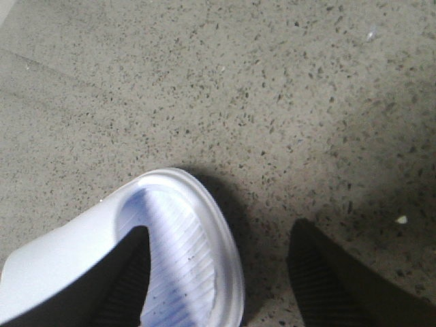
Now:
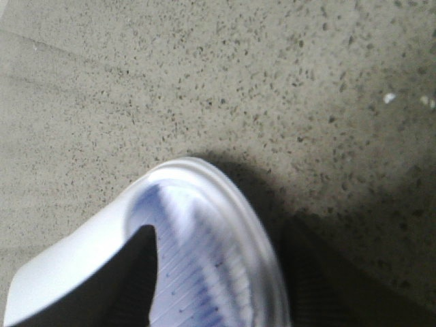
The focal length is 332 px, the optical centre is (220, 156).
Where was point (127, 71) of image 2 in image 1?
[111, 99]
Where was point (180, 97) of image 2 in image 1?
[154, 125]
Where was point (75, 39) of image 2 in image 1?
[66, 65]
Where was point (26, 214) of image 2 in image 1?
[2, 218]
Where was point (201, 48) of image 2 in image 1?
[174, 88]
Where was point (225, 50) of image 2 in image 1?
[192, 92]
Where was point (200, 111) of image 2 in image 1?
[169, 138]
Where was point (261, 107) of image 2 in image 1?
[215, 139]
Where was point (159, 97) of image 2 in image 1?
[136, 123]
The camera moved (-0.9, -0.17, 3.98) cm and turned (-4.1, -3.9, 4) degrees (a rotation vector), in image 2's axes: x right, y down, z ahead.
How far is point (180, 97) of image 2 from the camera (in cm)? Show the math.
In image 1: (154, 125)
Lens distortion: small
With the camera's turn undone = (154, 125) rotated by (4.1, 3.9, -4) degrees = (174, 105)
Disparity in y = 105 − 97 = 8 px, too small to triangulate
Depth by eye ≈ 18.0 cm
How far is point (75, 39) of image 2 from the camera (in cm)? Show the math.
In image 1: (66, 65)
Lens distortion: small
With the camera's turn undone = (66, 65) rotated by (4.1, 3.9, -4) degrees = (83, 52)
Disparity in y = 52 − 39 = 13 px
Pixels from centre = 52 − 156 = -104 px
Depth = (focal length × move down − pixels from centre × move ahead) ÷ disparity = (332 × (-0.17) − (-104) × 3.98) ÷ 13 = (-56.44 − (-413.92)) ÷ 13 = 357.48 ÷ 13 = 27.5 cm
